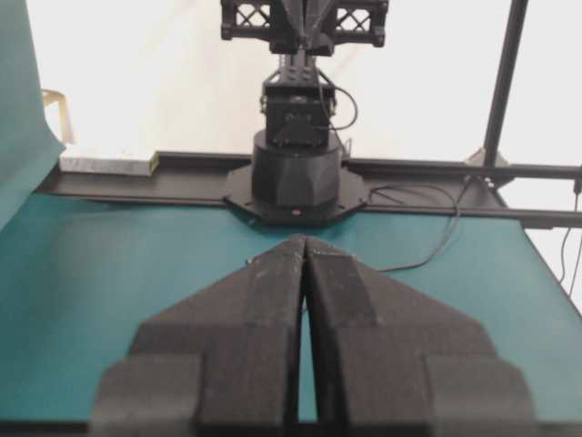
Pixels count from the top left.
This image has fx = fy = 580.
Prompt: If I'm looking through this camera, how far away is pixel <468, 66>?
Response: about 40.7 inches

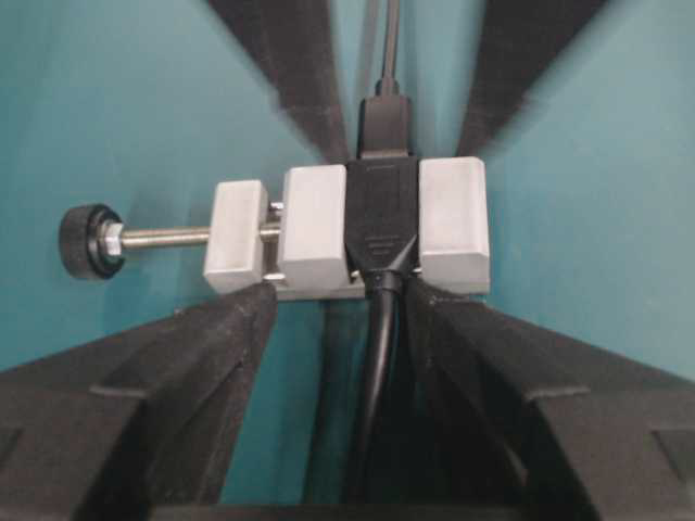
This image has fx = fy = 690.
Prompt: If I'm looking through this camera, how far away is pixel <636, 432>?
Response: about 2.8 inches

